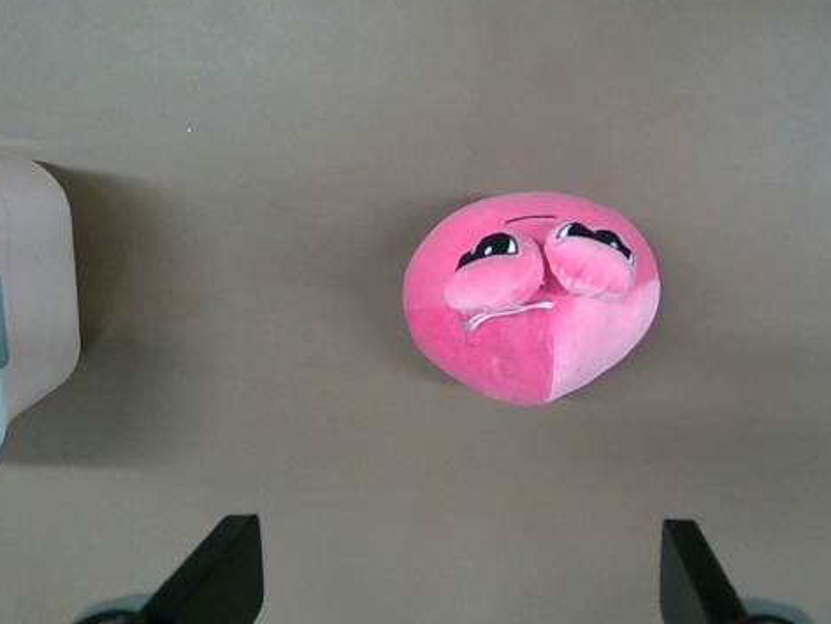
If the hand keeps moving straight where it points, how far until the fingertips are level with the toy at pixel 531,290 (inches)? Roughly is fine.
9 in
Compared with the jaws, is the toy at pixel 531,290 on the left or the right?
right
